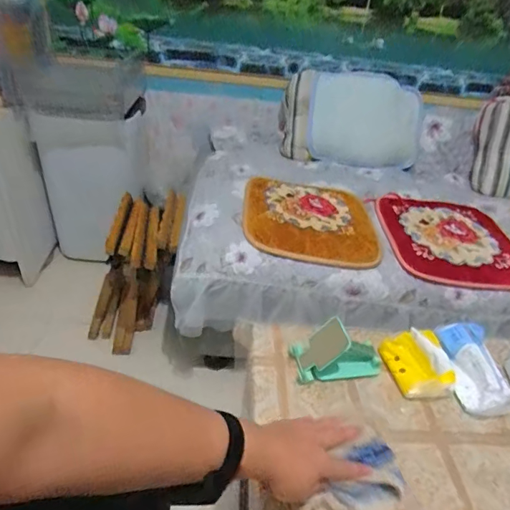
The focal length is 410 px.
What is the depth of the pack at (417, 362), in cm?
66.1
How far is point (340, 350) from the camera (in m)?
0.618
